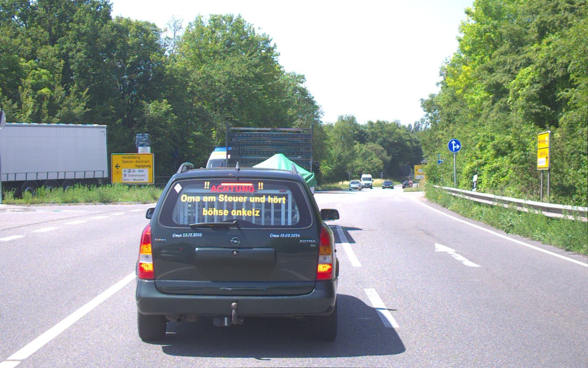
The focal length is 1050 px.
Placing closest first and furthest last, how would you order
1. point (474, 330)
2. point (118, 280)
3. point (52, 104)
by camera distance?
point (474, 330), point (118, 280), point (52, 104)

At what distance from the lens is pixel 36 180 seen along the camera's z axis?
53306mm

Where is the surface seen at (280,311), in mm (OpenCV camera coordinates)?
(-90, 987, 7935)

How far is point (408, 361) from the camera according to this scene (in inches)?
316

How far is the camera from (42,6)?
233 feet

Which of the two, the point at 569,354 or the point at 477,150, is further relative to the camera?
the point at 477,150

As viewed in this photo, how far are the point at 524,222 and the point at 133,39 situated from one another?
53.4m

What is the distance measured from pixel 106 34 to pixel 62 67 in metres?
3.77

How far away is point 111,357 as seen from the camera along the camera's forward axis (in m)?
8.05

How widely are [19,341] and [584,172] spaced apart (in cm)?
2300

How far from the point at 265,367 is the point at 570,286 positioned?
21.6ft

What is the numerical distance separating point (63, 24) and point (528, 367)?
69190 mm

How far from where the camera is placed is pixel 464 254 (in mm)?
17981

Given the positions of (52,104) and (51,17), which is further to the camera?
(51,17)

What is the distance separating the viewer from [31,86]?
63.3 m

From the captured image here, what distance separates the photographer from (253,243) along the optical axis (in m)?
7.99

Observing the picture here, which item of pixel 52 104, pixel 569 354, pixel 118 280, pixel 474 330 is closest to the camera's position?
pixel 569 354

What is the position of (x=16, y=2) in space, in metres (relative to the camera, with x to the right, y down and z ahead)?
(-18.99, -12.15, 72.23)

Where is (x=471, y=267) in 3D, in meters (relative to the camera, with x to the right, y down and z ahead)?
(2.67, 1.29, 15.62)

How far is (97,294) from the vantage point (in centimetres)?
1183

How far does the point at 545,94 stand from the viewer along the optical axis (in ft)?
128

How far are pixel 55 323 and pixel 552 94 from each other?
106 ft

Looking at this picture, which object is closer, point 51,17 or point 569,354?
point 569,354
